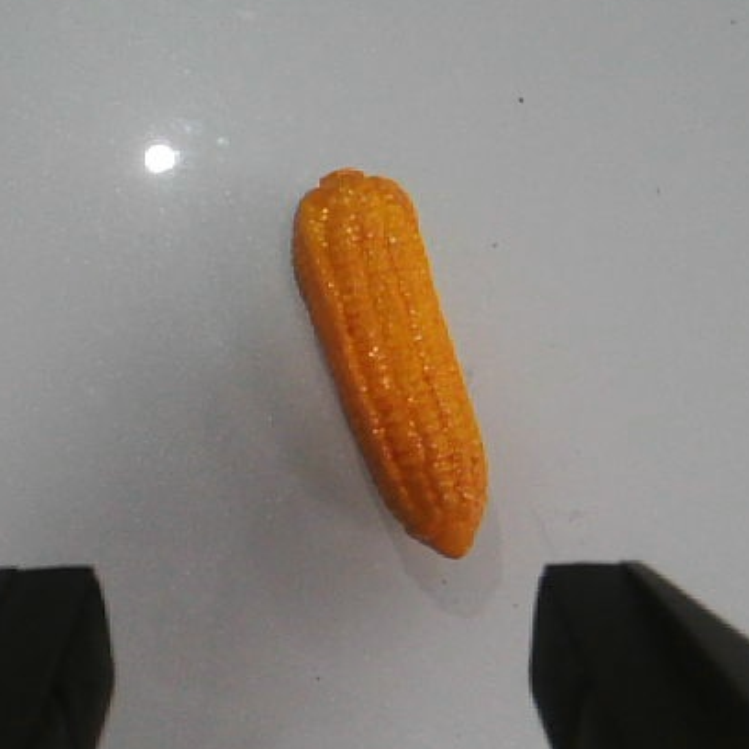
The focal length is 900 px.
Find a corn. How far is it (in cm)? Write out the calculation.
Pixel: (391, 358)
Edges: (334, 171), (448, 557)
Size in the image = √((448 − 334)² + (557 − 171)²) = 402 px
Real size ≈ 13.7 cm
Depth = focal length × real size / size in the image = 900 × 13.7 / 402 = 30.7 cm
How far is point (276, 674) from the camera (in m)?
0.304
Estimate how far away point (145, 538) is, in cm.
31.9
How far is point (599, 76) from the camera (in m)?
0.365
